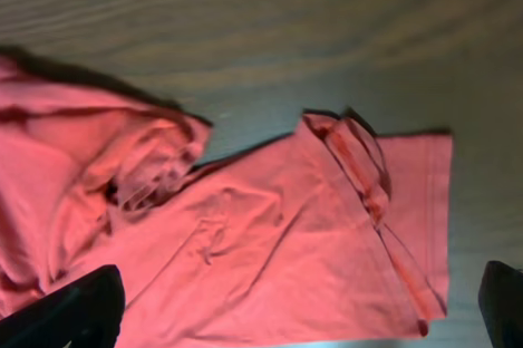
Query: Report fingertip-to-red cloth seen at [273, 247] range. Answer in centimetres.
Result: The red cloth is 23.4cm away.
